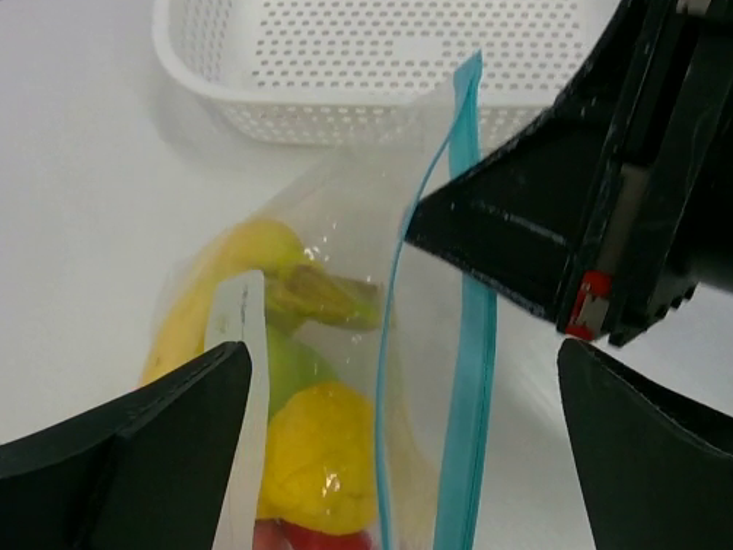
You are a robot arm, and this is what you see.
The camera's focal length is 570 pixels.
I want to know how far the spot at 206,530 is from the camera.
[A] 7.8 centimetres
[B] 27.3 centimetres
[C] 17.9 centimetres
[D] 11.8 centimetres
D
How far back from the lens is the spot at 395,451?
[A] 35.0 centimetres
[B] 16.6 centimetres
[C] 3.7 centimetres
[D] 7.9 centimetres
A
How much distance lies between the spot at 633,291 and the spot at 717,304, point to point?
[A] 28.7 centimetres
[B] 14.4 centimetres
A
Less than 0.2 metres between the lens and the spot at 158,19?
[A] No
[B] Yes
A
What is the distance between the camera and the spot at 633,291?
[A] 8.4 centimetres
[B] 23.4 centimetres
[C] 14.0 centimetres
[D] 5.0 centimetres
C
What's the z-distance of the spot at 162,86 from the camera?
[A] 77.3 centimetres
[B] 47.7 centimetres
B
